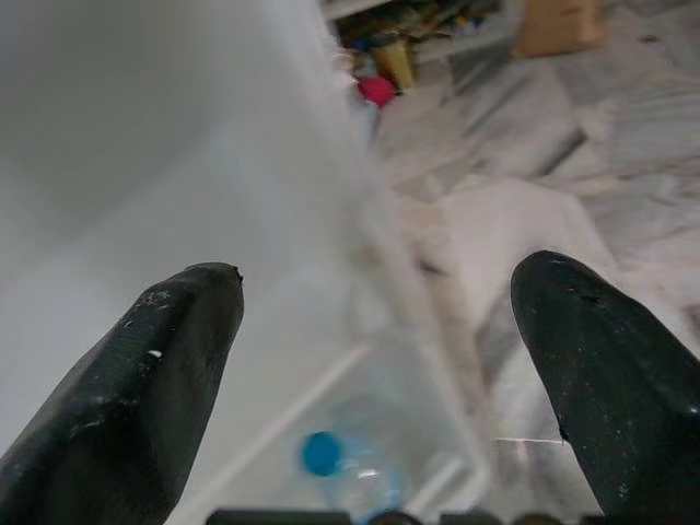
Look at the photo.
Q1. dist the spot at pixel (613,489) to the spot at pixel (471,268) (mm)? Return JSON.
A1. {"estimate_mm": 979}

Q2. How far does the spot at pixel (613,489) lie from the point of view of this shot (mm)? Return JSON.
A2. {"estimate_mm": 68}

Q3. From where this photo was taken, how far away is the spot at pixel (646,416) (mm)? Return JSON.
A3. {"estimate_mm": 62}

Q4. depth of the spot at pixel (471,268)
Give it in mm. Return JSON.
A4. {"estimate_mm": 1019}

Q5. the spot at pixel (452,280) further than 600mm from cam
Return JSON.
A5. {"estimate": true}

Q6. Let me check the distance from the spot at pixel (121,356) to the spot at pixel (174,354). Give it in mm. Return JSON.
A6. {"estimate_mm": 7}

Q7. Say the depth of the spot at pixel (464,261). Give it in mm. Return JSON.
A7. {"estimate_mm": 1036}

